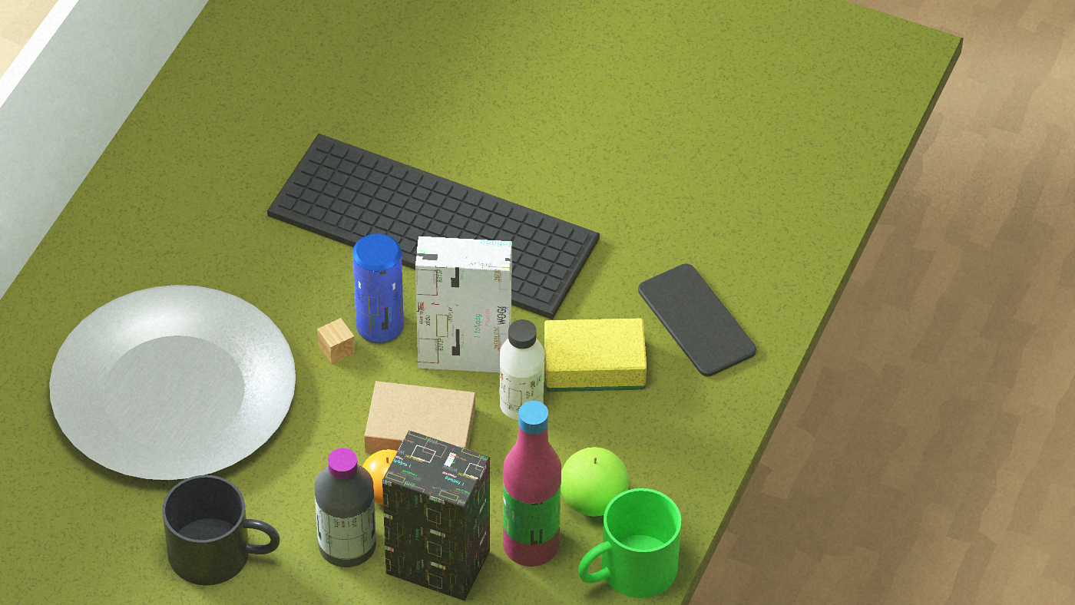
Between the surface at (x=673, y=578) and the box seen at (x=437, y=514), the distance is 0.3 metres.
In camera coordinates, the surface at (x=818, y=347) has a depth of 4.6 metres.
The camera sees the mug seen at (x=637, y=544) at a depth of 3.6 metres.
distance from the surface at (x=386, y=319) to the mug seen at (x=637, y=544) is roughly 0.4 metres
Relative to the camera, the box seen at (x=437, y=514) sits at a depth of 3.4 metres.
